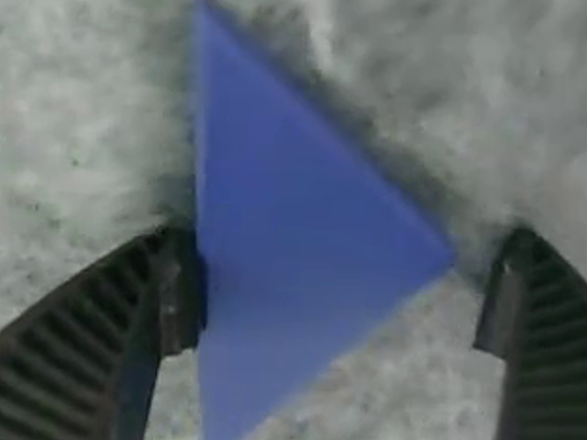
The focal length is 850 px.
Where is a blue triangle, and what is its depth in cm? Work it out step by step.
Pixel: (313, 246)
Edge pixels: (196, 229), (432, 225)
Apparent size = sqrt((432 - 196)^2 + (229 - 225)^2) = 236 px
Actual size: about 3.1 cm
Depth = focal length * actual size / apparent size = 850 * 3.1 / 236 = 11.2 cm
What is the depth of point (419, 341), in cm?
12.6
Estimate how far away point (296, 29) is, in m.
0.108
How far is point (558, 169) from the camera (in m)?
0.115
